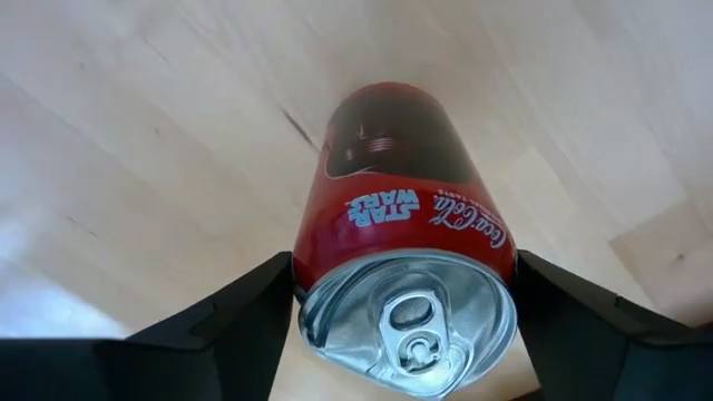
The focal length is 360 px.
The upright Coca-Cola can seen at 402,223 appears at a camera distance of 8 centimeters.
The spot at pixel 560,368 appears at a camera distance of 8 centimeters.
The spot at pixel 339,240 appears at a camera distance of 9 centimeters.
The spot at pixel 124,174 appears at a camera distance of 22 centimeters.
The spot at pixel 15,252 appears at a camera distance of 26 centimeters.
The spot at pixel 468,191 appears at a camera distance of 9 centimeters.
